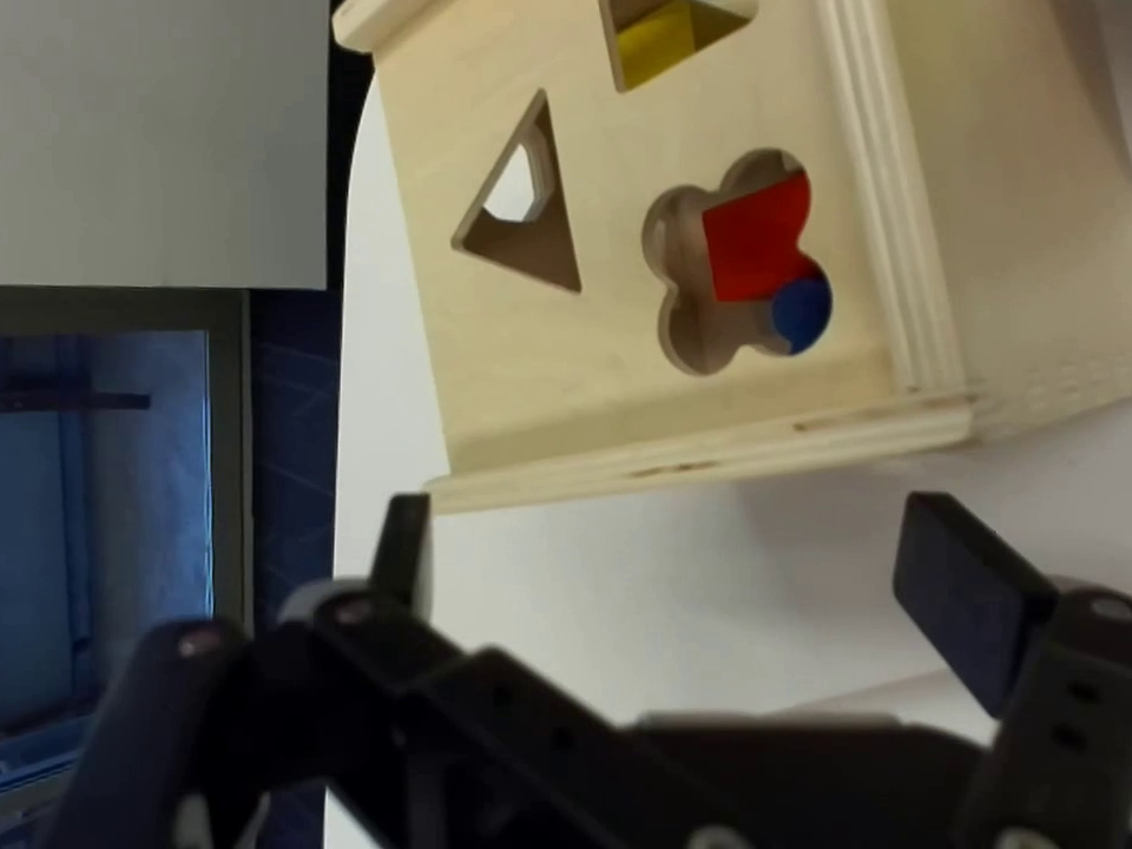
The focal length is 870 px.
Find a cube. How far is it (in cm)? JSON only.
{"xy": [611, 342], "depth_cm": 18.5}
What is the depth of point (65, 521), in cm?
294.0
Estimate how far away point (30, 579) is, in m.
2.889
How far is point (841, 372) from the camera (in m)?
0.148
